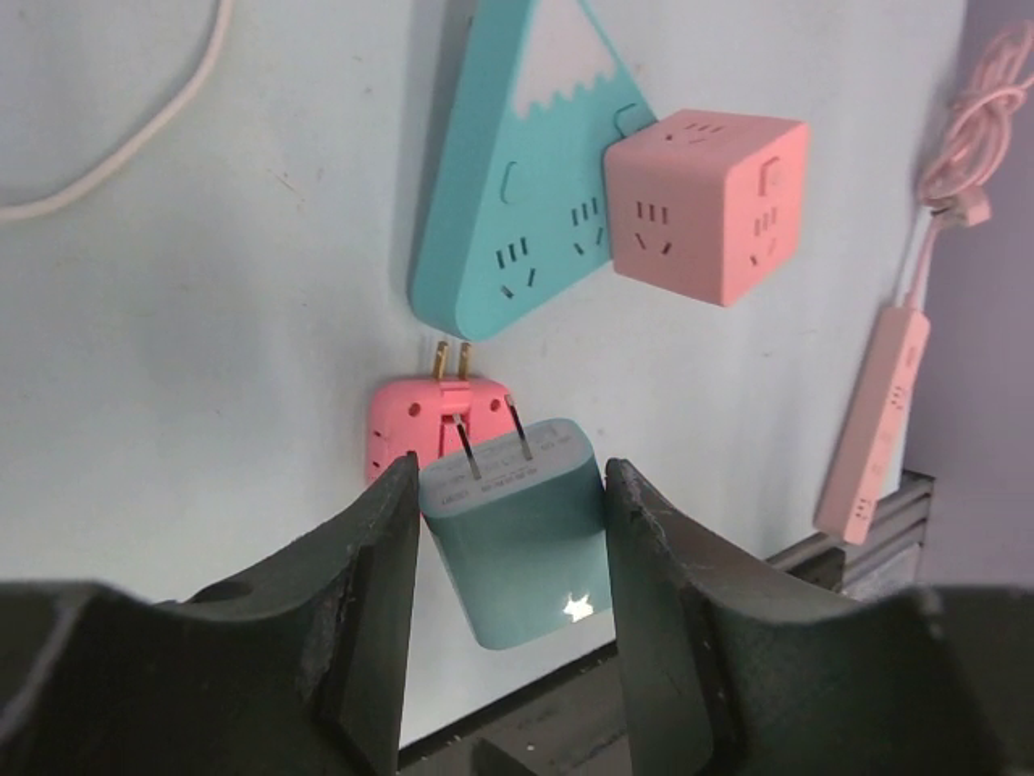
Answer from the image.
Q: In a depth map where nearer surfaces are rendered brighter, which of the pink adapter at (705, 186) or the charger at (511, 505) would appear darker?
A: The pink adapter.
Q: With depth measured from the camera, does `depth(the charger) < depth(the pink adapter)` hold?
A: Yes.
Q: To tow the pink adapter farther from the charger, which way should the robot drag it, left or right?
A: Right.
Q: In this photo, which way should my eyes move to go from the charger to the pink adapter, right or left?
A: Right.
